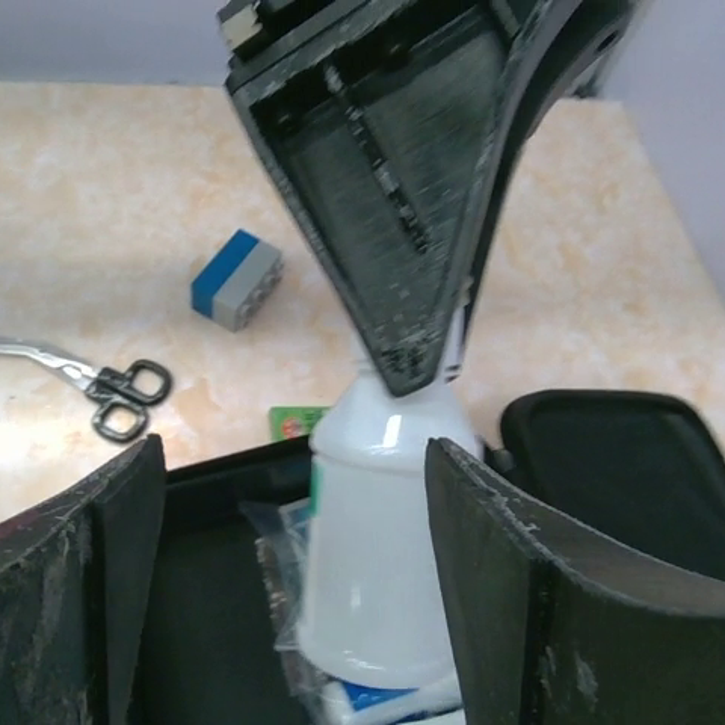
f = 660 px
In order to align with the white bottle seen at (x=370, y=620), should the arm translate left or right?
right

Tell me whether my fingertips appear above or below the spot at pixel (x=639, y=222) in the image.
below

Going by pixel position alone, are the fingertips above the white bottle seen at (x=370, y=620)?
yes

